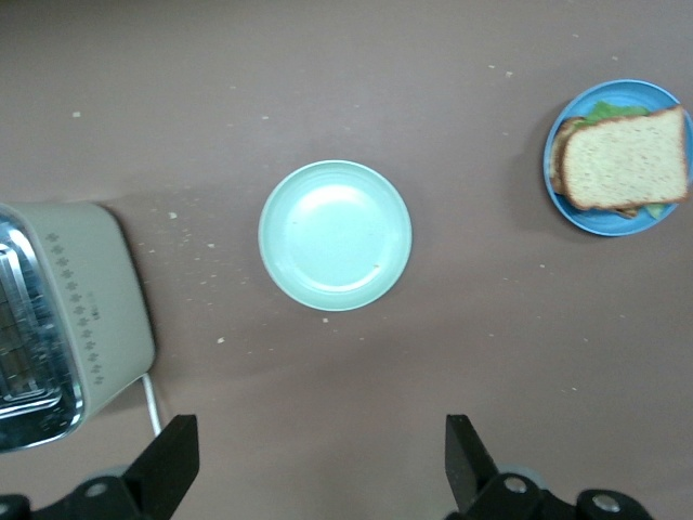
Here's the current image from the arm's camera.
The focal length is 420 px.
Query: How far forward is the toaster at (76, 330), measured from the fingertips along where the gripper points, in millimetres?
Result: 257 mm.
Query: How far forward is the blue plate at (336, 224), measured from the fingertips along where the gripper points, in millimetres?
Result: 410 mm.
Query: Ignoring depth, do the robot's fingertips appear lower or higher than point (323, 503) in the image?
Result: Higher.
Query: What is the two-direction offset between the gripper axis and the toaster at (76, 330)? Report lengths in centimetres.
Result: 27 cm left / 3 cm down.
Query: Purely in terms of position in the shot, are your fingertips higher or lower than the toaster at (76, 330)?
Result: Lower.
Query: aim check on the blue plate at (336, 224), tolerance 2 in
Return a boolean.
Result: False
